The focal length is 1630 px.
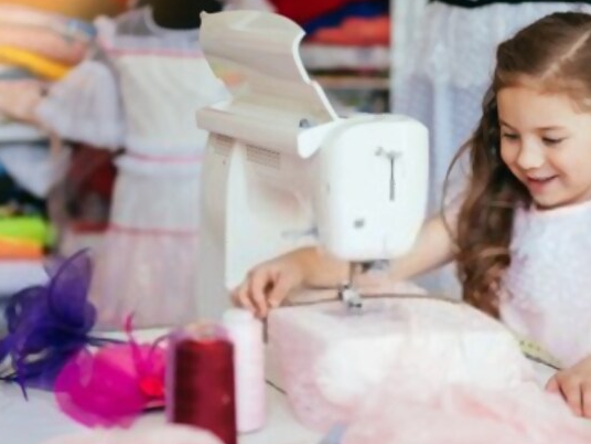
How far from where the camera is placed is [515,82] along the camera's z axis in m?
2.34

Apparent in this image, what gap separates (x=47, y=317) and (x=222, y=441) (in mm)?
384

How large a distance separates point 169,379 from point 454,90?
5.76 feet

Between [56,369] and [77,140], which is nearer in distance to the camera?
[56,369]

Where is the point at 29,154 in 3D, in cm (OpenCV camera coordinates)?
(-65, -16, 396)

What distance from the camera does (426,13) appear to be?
134 inches

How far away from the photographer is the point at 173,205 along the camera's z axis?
3832 millimetres

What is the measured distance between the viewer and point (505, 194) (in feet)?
8.14

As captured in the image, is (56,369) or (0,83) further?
(0,83)

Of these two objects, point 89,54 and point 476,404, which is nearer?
point 476,404

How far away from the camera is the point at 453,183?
123 inches

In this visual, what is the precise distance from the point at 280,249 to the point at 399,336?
41 centimetres

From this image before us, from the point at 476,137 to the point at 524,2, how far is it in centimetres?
83

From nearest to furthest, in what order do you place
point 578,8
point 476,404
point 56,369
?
point 476,404 → point 56,369 → point 578,8

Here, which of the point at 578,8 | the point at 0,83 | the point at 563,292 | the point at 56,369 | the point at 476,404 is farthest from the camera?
the point at 0,83

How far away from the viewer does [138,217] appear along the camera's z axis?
3849 mm

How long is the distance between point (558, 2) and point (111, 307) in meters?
1.28

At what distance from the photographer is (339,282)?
2.27 m

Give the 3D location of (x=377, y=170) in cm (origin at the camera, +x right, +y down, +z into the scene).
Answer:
(9, -6, 181)

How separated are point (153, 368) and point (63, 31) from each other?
223 cm

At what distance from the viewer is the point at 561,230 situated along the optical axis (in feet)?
7.94

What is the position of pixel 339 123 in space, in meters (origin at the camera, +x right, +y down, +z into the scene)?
(0.05, -0.11, 1.84)

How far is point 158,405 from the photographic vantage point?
1811 millimetres
